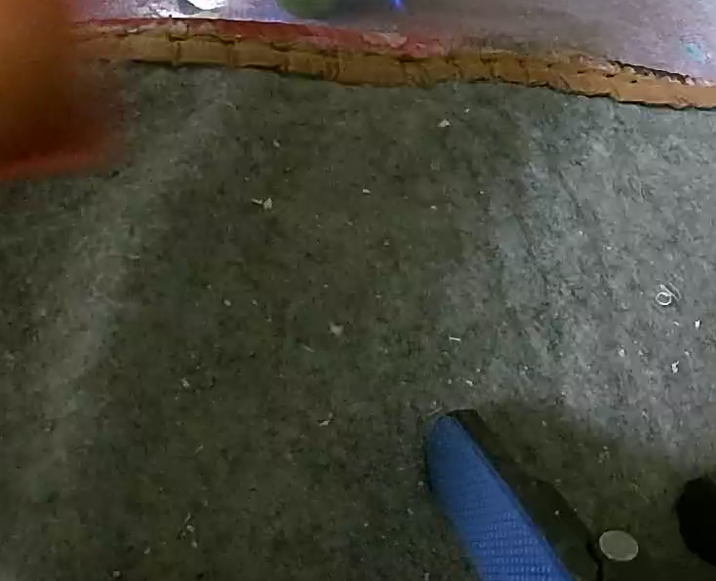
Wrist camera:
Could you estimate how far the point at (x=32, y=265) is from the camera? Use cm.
11.6 cm.
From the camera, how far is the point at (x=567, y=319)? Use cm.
14.7 cm.
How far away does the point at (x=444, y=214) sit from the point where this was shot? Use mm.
154 mm.
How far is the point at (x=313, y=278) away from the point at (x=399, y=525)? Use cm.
5.7 cm.
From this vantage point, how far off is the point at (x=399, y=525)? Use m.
0.110 m.
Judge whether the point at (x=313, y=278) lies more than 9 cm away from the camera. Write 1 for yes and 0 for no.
1
